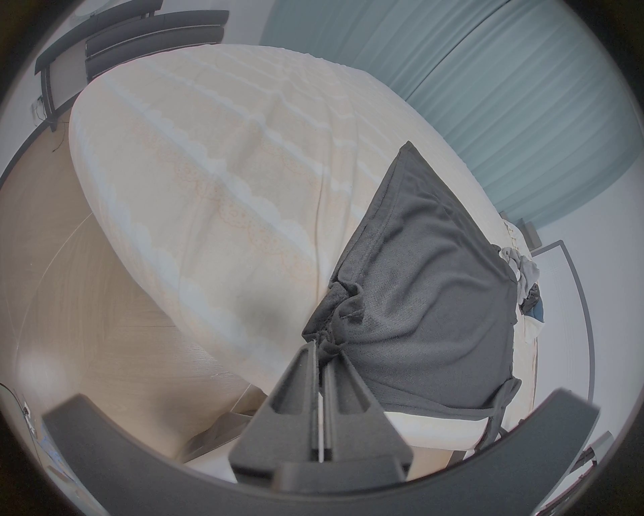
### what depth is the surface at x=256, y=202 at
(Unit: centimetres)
about 12.2 centimetres

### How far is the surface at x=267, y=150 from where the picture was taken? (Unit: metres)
about 0.143 metres

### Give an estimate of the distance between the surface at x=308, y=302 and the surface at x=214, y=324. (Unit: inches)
about 2.4 inches

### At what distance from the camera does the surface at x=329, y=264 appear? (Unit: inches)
about 5.1 inches

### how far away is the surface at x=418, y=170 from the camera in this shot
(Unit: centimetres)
about 27.3 centimetres

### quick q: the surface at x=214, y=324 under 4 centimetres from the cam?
no

